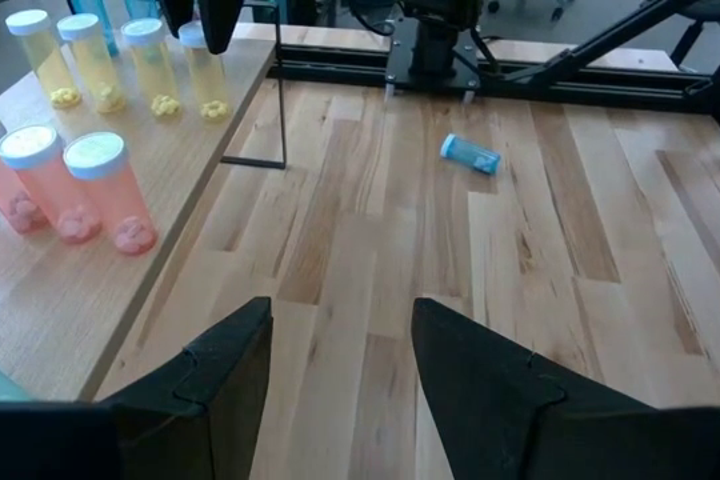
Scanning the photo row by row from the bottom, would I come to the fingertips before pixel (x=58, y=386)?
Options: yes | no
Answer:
no
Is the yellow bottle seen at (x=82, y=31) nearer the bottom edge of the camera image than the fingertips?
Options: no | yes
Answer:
no
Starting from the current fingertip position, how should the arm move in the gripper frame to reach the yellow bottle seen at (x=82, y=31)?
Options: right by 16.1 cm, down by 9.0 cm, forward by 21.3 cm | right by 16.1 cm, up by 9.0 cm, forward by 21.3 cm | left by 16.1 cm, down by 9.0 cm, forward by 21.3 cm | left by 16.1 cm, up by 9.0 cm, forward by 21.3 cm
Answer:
left by 16.1 cm, up by 9.0 cm, forward by 21.3 cm
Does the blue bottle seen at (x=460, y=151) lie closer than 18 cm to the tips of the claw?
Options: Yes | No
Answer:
No
